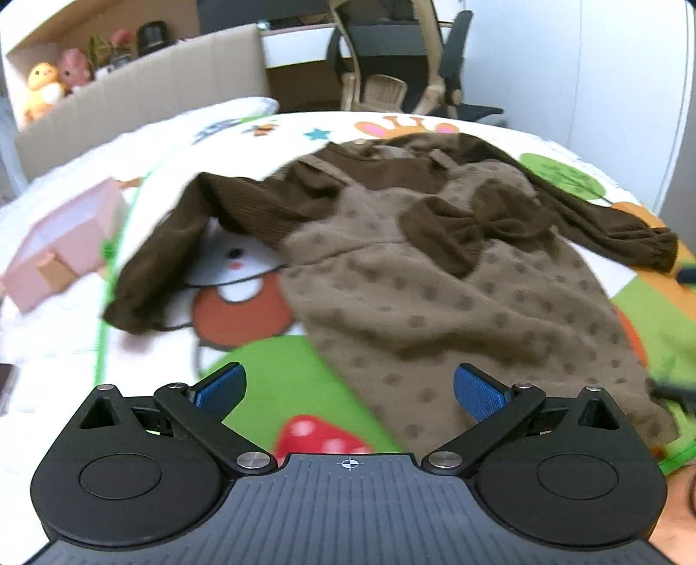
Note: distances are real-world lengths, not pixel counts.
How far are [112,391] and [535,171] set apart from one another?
0.529 meters

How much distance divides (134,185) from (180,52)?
0.891m

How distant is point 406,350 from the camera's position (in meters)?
0.189

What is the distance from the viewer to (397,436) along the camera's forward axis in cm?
16.1

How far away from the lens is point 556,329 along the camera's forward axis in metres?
0.182

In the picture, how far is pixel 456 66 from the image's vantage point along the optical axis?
2.225 feet

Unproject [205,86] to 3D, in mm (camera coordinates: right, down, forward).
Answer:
(-585, -820, 1043)

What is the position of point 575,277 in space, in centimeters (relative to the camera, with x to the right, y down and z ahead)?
(18.6, -0.9, 22.3)

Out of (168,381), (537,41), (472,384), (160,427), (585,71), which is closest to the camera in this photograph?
(160,427)

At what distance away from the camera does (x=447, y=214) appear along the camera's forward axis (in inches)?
9.85

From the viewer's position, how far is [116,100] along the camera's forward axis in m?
0.964

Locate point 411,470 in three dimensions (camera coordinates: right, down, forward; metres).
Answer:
(0.012, 0.037, 0.058)

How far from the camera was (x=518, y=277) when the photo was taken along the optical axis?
0.209 m

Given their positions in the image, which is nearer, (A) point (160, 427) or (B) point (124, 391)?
(A) point (160, 427)

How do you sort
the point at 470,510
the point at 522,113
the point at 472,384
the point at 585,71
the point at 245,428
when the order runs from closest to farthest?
the point at 470,510 → the point at 472,384 → the point at 245,428 → the point at 585,71 → the point at 522,113

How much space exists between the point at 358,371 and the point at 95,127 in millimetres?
1620

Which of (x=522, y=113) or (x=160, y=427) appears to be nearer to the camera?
(x=160, y=427)

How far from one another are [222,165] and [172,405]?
1.432 ft

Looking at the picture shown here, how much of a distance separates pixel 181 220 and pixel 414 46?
0.948 metres

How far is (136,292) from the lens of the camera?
217 millimetres

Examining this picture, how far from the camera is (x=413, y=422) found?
0.164 metres

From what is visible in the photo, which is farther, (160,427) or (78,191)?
(78,191)

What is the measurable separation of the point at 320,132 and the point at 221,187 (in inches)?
11.07
